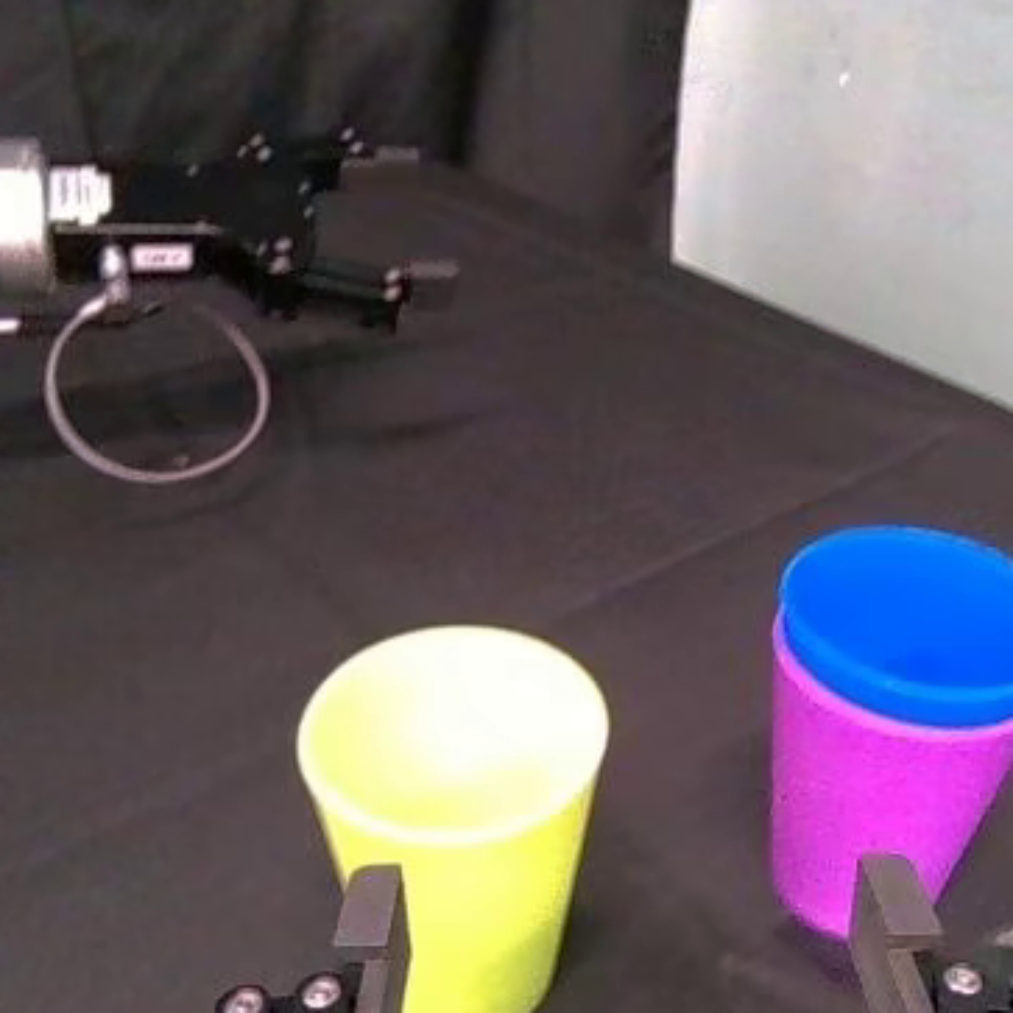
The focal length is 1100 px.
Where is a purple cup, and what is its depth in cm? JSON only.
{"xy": [869, 782], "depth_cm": 24.5}
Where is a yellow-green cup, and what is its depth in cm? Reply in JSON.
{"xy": [453, 740], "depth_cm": 26.3}
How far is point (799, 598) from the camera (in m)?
0.27
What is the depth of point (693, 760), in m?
0.34
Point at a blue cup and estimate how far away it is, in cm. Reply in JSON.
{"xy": [919, 623], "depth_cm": 28.4}
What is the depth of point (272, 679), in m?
0.36
